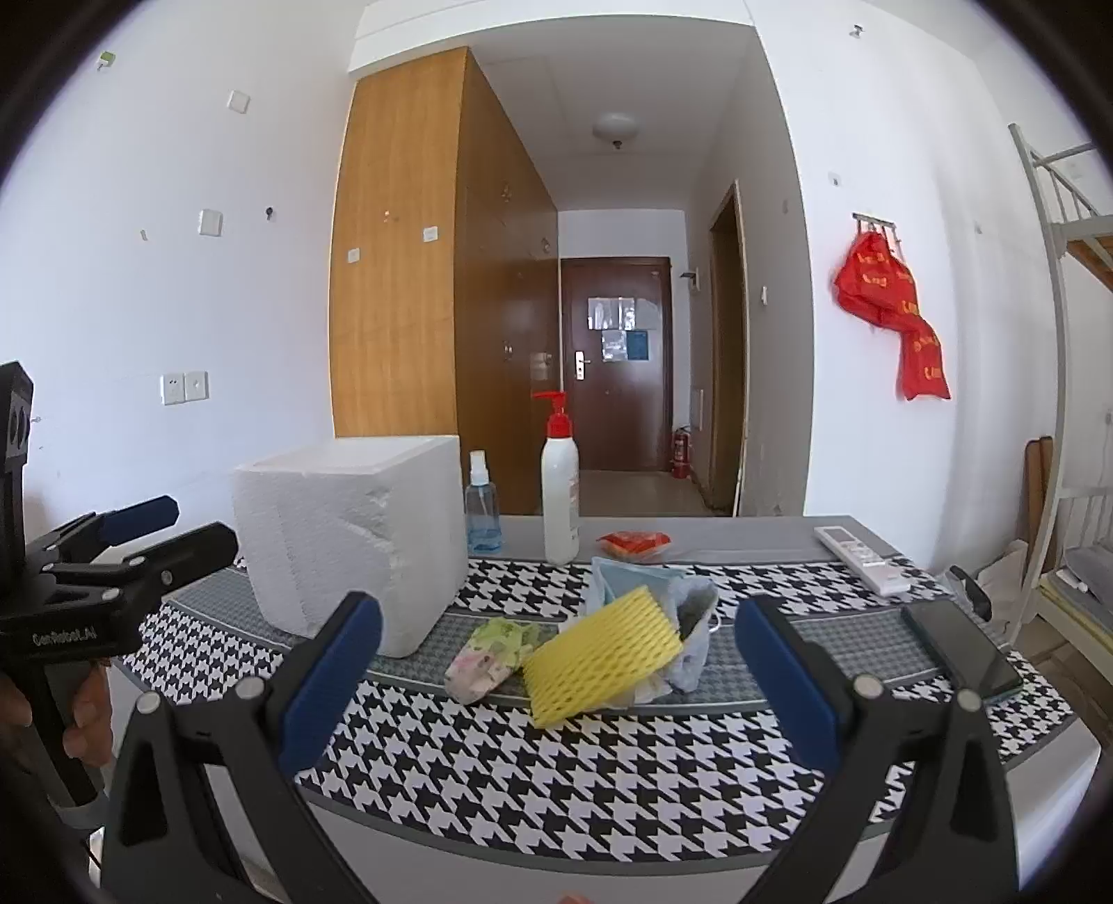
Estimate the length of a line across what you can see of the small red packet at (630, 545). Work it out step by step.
Actual size: about 8.3 cm
Edges: (600, 545), (667, 545)
Size in pixels = 667 - 600 = 67 px
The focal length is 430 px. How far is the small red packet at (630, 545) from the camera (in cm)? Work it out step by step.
Distance from the camera = focal length * actual size / size in pixels = 430 * 8.3 / 67 = 53.3 cm
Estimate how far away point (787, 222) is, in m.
1.235
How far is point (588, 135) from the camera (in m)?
2.118
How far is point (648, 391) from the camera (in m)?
3.855
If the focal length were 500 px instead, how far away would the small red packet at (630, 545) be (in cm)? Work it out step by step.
Distance from the camera = focal length * actual size / size in pixels = 500 * 8.3 / 67 = 61.9 cm
